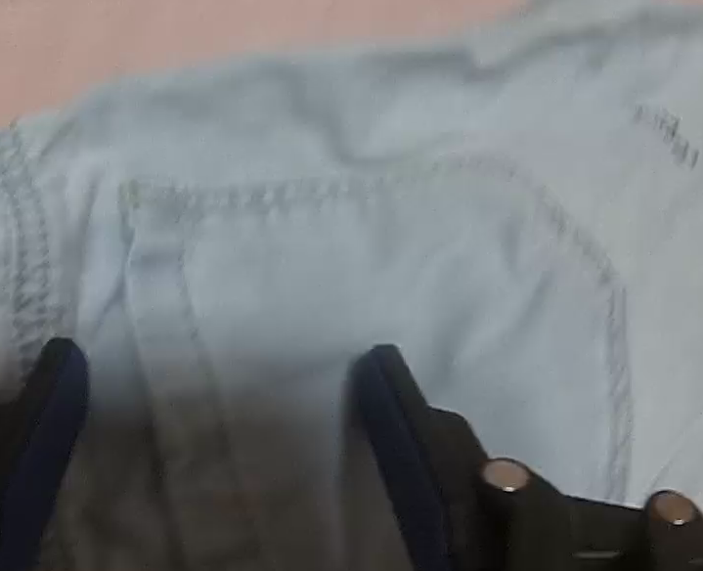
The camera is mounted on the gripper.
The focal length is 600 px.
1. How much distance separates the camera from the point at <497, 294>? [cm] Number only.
13.2
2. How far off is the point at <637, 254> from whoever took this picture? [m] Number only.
0.145
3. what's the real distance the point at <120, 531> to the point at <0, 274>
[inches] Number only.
2.0
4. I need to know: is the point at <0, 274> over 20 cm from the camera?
No.
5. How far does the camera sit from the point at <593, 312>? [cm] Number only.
13.4
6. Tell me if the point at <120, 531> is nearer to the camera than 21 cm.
Yes.
